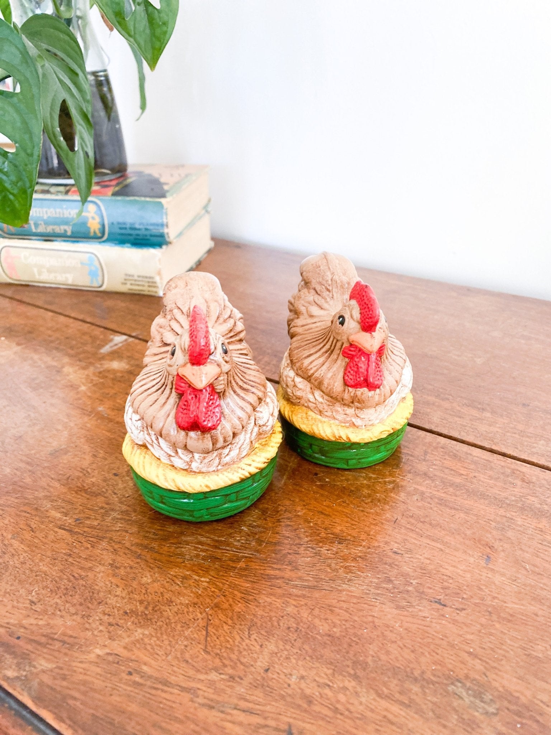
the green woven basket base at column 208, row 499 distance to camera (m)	0.376
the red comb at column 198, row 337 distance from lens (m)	0.344
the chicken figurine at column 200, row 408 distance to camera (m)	0.348
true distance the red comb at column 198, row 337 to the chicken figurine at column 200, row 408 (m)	0.029
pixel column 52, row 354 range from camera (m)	0.520
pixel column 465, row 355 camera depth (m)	0.511
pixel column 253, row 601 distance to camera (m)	0.352
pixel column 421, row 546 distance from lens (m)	0.376
